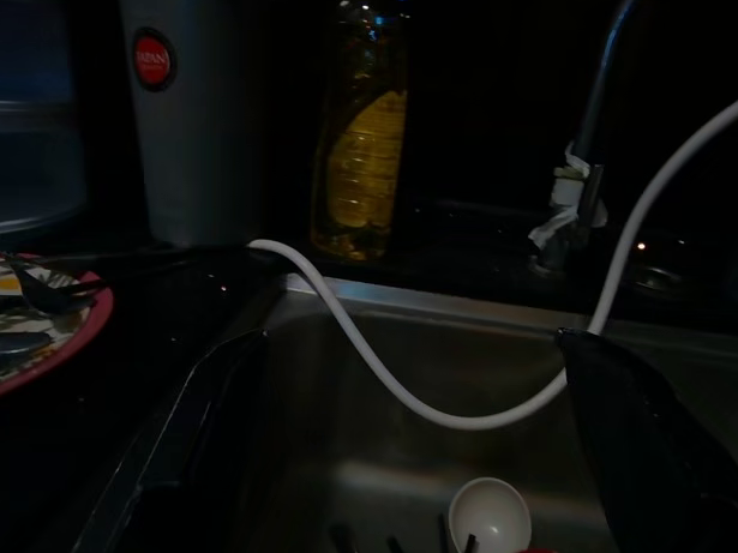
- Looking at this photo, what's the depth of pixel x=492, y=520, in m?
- The camera is 0.453 meters from pixel x=492, y=520.
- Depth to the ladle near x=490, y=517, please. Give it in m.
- That's 0.454 meters.
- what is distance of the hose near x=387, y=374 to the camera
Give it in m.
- It's roughly 0.432 meters from the lens.
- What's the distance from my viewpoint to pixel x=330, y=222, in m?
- Maybe 0.506 meters.
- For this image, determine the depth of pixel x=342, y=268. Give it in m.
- Approximately 0.481 meters.
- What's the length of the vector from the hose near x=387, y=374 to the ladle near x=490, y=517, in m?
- 0.170 meters
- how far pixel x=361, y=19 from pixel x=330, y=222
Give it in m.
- approx 0.190 meters
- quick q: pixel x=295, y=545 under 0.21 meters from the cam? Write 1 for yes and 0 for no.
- 0
